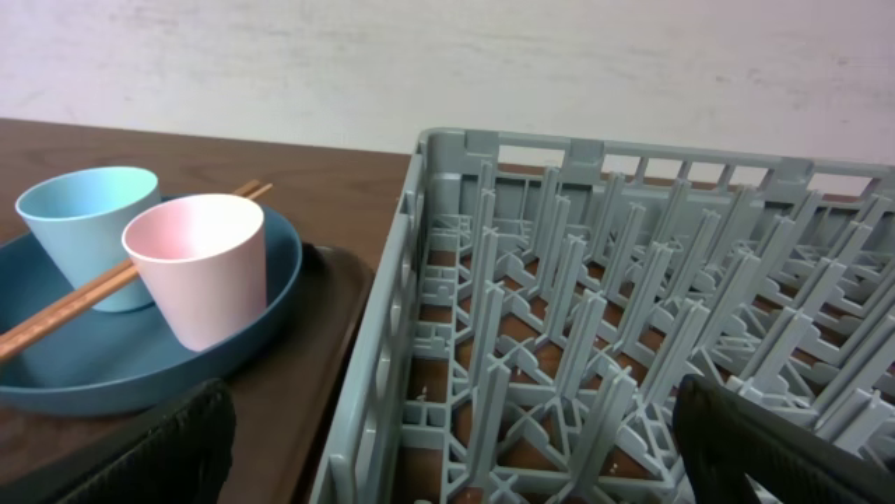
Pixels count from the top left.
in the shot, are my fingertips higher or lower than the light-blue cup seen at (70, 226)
The fingertips are lower in the shot.
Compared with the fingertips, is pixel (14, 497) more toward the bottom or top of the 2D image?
Pixel (14, 497) is nearer the bottom of the 2D image than the fingertips.
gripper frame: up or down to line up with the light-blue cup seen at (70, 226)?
Shift down.
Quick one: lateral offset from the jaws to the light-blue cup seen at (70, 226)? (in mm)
Should be 220 mm to the left.
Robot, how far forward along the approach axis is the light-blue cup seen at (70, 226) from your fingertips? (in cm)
About 17.2 cm, forward only.
